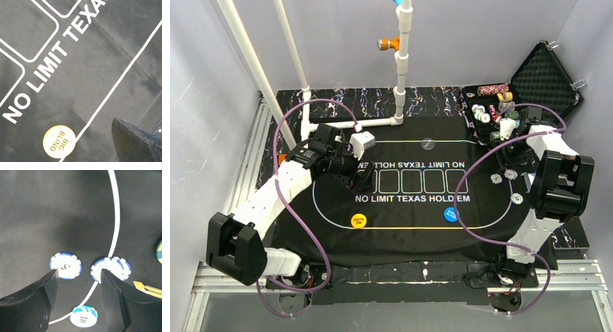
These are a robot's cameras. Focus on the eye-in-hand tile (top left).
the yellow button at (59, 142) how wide I'd put it at 5.3 cm.
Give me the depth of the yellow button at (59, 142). It's roughly 29.4 cm from the lens.
